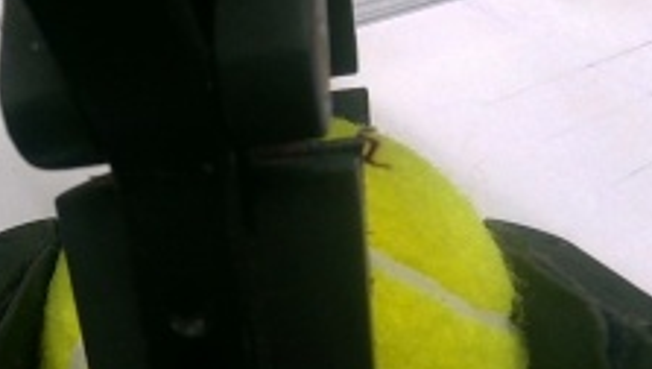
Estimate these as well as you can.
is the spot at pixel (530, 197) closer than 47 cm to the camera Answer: Yes
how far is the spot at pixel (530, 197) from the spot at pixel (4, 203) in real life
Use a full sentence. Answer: In the real scene, the spot at pixel (4, 203) and the spot at pixel (530, 197) are separated by 17.6 cm, point to point.
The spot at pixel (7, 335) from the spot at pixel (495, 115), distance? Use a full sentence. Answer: Measured point to point, the spot at pixel (7, 335) and the spot at pixel (495, 115) are 23.7 cm apart.
